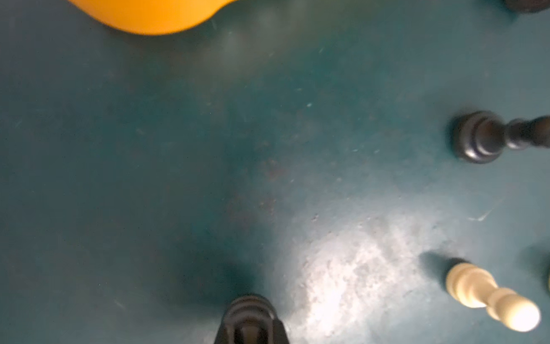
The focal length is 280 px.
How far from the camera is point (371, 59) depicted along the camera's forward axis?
118 millimetres

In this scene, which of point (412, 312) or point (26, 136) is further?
point (412, 312)

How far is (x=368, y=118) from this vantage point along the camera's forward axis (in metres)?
0.119

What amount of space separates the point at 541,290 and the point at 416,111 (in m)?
0.091

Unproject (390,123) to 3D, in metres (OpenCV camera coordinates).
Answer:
(0.046, -0.018, 0.120)

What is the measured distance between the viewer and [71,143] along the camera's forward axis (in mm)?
105

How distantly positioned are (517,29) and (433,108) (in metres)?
0.044

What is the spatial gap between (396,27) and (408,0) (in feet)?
0.034

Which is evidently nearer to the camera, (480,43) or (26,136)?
(26,136)

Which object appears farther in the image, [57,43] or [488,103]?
[488,103]

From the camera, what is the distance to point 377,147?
11.9 cm

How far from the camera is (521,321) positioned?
100mm

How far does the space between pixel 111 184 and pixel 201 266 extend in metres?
0.048

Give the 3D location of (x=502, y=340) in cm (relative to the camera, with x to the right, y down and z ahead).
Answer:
(9.7, 6.8, 12.9)

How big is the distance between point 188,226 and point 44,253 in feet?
0.196

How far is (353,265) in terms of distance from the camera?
120 mm

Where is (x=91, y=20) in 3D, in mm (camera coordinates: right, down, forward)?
(-71, -54, 105)

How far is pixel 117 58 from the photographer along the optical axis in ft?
0.349

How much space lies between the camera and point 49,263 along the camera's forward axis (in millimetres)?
105

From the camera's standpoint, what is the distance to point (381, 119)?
11.9 cm
